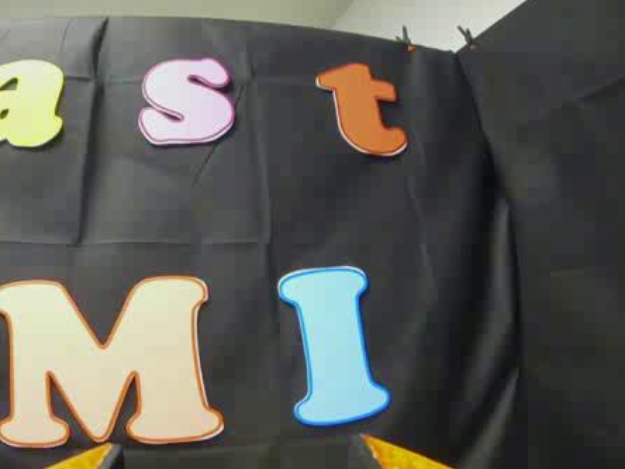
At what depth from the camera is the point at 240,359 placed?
65.7 cm

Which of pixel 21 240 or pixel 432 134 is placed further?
pixel 432 134

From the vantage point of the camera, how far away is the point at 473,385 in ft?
2.773

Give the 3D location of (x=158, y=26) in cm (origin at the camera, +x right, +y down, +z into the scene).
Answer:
(-30.8, -50.9, 82.0)

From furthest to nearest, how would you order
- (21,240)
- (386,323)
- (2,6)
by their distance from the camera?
(2,6) > (386,323) > (21,240)

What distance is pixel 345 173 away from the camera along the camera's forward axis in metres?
0.853

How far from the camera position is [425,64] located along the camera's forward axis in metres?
1.081

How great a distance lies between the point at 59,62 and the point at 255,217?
1.709 ft

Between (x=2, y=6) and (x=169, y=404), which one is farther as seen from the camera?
(x=2, y=6)

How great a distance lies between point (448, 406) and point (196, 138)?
2.462ft

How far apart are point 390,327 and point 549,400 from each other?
0.467m

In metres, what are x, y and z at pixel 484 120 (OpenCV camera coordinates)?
(0.462, -0.334, 1.088)

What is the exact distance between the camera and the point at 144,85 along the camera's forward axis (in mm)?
757

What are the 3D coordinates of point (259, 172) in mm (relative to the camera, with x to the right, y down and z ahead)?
(-91, -124, 780)

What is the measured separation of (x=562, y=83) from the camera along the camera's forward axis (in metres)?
0.893

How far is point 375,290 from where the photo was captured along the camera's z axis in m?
0.791

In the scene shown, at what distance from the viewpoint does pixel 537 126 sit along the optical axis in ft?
3.136

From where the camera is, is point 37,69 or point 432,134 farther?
point 432,134

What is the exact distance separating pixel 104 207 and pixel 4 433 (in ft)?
1.430

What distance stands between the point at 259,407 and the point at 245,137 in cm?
52.9

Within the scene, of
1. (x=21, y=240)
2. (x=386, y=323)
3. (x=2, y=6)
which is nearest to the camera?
(x=21, y=240)

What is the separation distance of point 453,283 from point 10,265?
807 millimetres

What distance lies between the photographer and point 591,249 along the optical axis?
83.2 cm
